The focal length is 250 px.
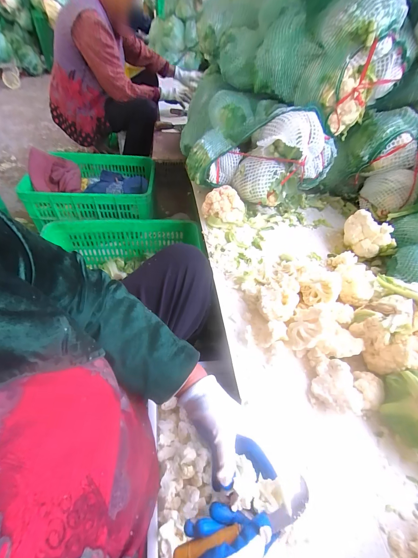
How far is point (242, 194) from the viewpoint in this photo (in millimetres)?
811

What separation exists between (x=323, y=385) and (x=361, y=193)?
2.306 feet

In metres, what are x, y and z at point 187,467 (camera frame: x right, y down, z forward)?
(-0.042, 0.364, 0.466)

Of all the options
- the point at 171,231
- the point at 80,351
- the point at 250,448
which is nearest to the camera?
the point at 80,351

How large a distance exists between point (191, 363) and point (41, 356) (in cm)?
20.5

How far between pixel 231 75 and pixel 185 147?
11.24 inches

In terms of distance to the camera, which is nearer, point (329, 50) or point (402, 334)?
point (402, 334)

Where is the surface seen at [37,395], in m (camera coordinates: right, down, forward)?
(-0.137, 0.093, 0.191)

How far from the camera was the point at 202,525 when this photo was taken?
282mm

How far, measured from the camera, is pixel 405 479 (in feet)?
1.352

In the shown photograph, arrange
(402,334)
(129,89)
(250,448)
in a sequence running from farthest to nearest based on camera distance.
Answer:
(129,89) → (402,334) → (250,448)

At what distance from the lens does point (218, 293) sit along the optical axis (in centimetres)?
62.6

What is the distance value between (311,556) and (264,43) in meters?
1.192

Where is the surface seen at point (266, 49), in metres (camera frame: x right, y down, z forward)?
(0.171, -0.696, 0.812)

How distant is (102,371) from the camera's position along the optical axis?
27.0cm

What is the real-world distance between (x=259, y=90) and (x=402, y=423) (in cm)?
99.8

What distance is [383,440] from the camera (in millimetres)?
446

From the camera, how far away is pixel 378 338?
1.596ft

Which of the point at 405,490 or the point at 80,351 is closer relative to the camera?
the point at 80,351

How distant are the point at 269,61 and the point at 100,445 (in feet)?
3.372

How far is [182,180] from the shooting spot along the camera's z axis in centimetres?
177.7

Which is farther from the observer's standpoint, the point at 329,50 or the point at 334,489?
the point at 329,50

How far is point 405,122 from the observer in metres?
0.772
